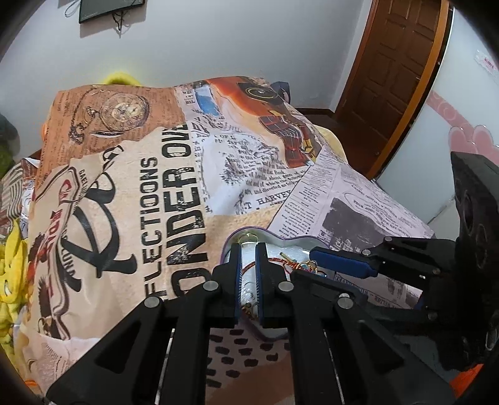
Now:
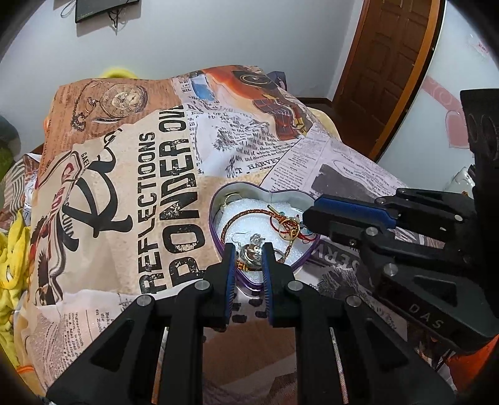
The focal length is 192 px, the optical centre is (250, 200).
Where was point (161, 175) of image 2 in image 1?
[166, 210]
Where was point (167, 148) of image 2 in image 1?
[172, 177]
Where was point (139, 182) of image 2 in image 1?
[142, 217]
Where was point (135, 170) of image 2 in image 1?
[137, 202]
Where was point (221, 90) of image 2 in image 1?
[226, 103]
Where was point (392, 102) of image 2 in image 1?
[395, 116]
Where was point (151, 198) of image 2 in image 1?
[156, 237]
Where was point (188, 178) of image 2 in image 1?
[195, 216]
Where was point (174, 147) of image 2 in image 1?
[179, 177]
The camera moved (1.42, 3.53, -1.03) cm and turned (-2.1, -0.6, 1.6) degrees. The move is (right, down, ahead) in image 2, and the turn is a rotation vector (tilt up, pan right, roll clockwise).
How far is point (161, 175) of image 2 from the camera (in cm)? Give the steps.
Match in image 1: (166, 210)
Lens distortion: too large to triangulate
Depth ≈ 20.6 cm
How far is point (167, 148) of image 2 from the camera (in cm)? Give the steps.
Match in image 1: (172, 177)
Lens distortion: too large to triangulate
Depth ≈ 22.7 cm
